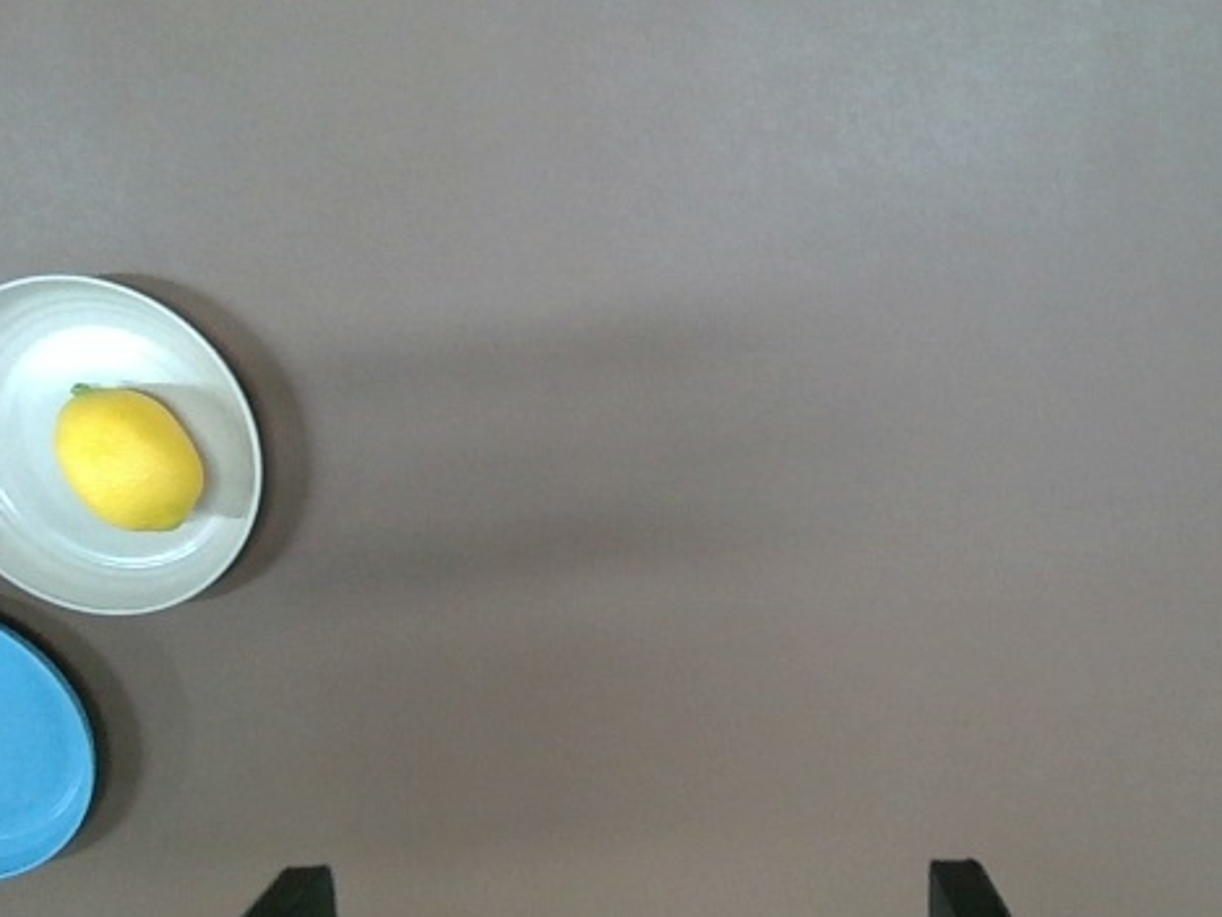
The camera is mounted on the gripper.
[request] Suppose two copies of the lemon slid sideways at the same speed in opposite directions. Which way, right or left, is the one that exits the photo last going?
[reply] right
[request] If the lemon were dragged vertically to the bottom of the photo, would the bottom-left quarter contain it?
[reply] yes
